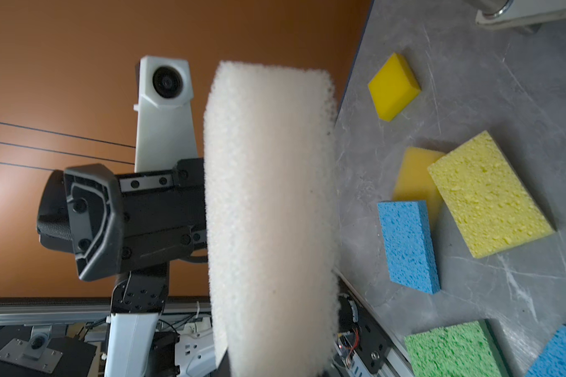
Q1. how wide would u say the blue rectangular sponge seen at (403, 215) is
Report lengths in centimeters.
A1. 7 cm

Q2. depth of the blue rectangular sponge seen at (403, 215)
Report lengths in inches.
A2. 16 in

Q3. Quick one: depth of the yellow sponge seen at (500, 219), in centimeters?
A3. 31 cm

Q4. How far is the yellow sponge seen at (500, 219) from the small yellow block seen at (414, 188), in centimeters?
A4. 12 cm

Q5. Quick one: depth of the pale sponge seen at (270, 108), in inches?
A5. 2 in

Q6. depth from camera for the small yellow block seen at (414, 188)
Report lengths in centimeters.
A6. 41 cm

